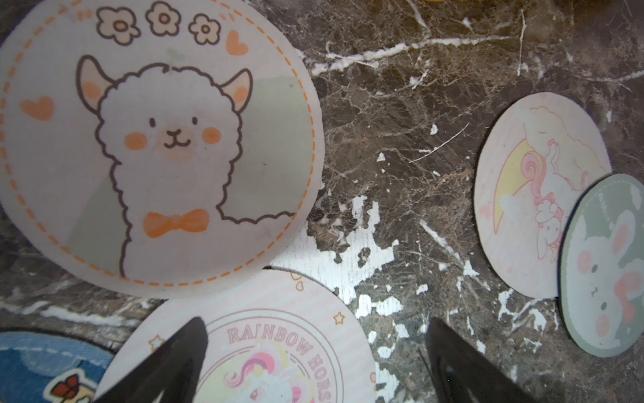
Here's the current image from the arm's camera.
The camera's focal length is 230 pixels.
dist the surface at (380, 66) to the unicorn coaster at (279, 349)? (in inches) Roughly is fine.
8 inches
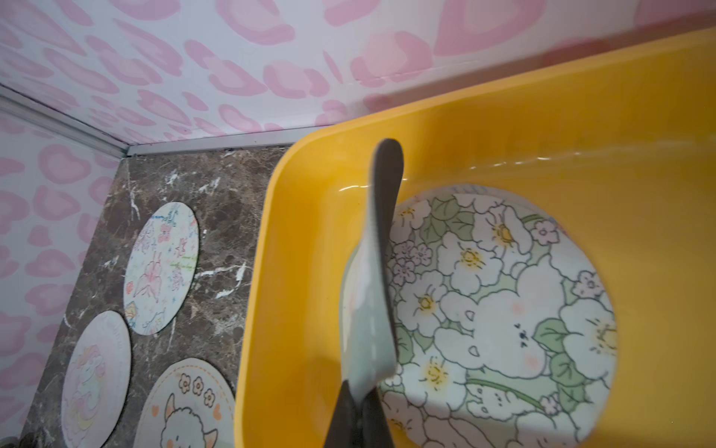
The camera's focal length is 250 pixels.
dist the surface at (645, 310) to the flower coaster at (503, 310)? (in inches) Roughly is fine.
3 inches
